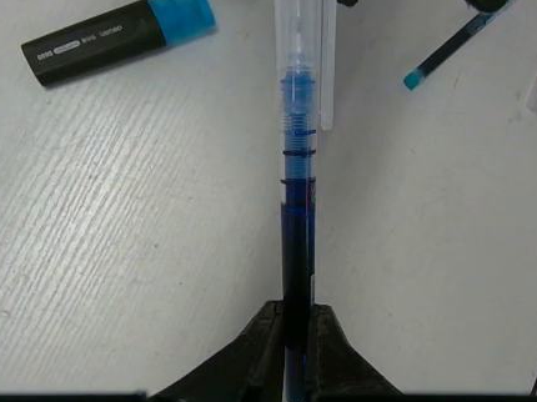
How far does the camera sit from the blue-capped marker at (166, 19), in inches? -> About 10.9in.
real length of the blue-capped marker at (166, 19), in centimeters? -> About 10.4cm.
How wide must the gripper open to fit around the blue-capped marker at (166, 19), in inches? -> About 1.0in.
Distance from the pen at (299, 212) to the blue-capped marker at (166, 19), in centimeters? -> About 20.7cm.
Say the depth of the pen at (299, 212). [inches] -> About 5.2in.
